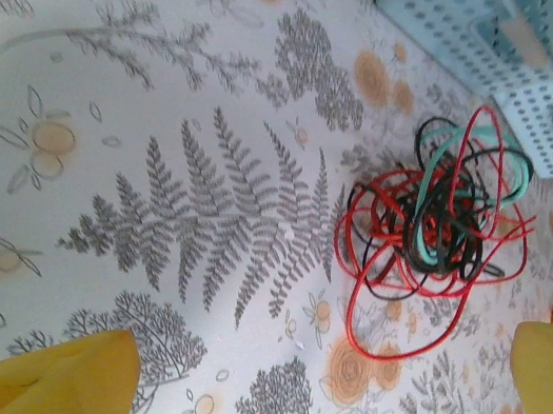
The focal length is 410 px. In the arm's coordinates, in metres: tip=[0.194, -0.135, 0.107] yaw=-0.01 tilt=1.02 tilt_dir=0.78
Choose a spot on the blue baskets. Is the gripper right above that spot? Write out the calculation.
Blue baskets: pixel (481, 17)
Where the gripper would land: (138, 322)
Gap right in the picture ≈ 0.206 m
Gap up in the picture ≈ 0.201 m
Picture right, in the arm's axes = (cos(yaw), sin(yaw)) = (cos(-0.01), sin(-0.01)) = (1.000, -0.010)
Picture up, in the arm's axes = (-sin(yaw), cos(yaw)) = (0.010, 1.000)
Move = gap right × picture right + gap up × picture up = 0.206 × (1.000, -0.010) + 0.201 × (0.010, 1.000) = (0.208, 0.199) m
Target = tip + move = (0.194, -0.135) + (0.208, 0.199) = (0.402, 0.064) m
Distance to move = √(0.208² + 0.199²) = 0.288 m
Lined up (within 0.02 m)? 0.288 ≥ 0.02, so no
